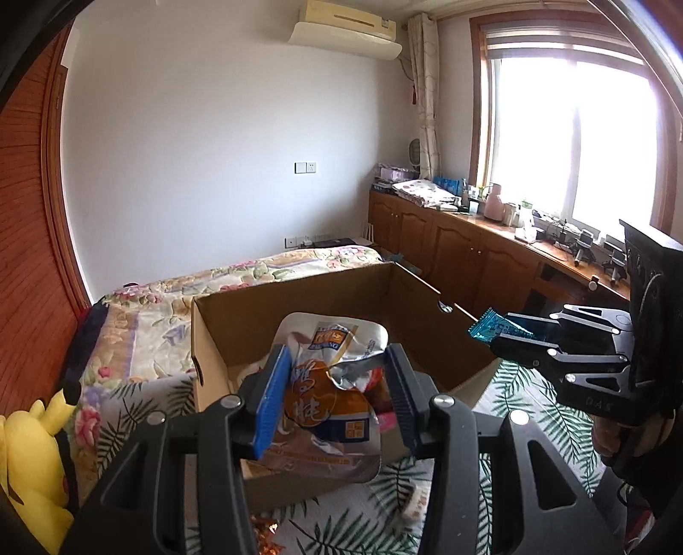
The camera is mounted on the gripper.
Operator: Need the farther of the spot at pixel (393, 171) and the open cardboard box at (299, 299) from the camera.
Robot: the spot at pixel (393, 171)
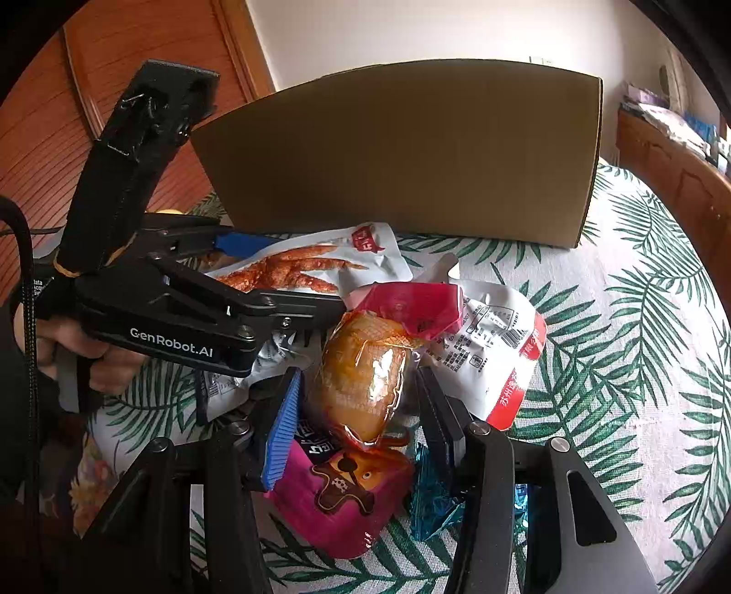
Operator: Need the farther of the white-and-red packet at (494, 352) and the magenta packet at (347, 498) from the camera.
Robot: the white-and-red packet
